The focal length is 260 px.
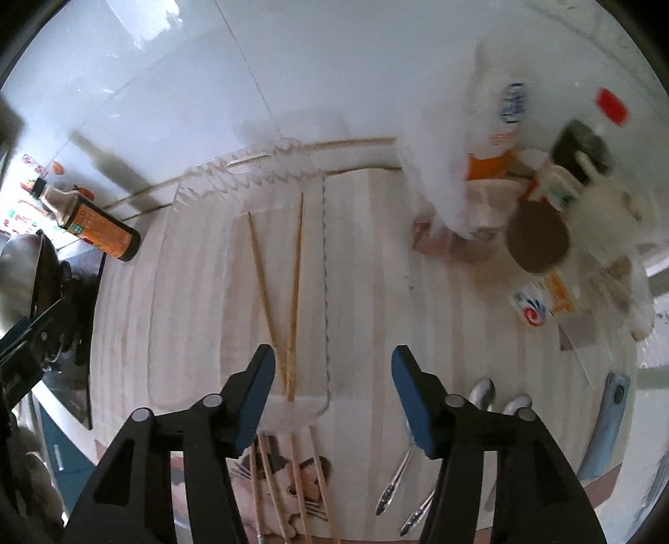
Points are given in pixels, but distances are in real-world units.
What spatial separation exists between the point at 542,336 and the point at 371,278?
22.1 cm

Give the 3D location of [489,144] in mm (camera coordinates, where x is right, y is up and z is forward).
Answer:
(137, 123, 172)

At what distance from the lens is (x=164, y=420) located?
0.06 meters

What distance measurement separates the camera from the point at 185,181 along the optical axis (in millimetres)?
334

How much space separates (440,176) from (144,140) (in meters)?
0.37

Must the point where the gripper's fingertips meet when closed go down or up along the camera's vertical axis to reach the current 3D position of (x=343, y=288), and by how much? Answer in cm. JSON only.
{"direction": "up", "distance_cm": 3.2}

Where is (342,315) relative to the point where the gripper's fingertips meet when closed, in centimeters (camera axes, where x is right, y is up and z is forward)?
(0.8, 0.4, 14.4)

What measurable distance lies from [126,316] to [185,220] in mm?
195

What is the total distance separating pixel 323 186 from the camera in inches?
12.63

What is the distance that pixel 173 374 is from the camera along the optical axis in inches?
11.33

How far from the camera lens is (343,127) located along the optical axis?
0.869ft

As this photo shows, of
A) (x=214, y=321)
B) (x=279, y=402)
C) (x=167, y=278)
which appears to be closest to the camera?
(x=279, y=402)

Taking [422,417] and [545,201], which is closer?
[422,417]

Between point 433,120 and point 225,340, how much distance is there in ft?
1.04

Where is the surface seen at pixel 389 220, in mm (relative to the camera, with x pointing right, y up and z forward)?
(65, 75, 293)

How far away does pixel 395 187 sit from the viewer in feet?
0.99

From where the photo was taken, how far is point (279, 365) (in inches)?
10.63

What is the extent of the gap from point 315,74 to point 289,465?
41.2 cm

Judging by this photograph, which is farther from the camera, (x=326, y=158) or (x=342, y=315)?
(x=326, y=158)

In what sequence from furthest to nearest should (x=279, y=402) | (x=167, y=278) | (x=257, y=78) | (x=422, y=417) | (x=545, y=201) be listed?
(x=167, y=278) → (x=279, y=402) → (x=257, y=78) → (x=545, y=201) → (x=422, y=417)

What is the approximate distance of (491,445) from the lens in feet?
0.18

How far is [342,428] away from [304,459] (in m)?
0.06

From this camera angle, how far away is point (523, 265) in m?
0.16

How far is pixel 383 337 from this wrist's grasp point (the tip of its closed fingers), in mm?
141

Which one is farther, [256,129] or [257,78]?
[256,129]

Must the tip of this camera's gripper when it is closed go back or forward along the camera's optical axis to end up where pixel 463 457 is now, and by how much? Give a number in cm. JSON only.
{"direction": "back", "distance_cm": 7.9}

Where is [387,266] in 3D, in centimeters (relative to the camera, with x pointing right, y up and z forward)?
(5.9, 1.9, 27.9)
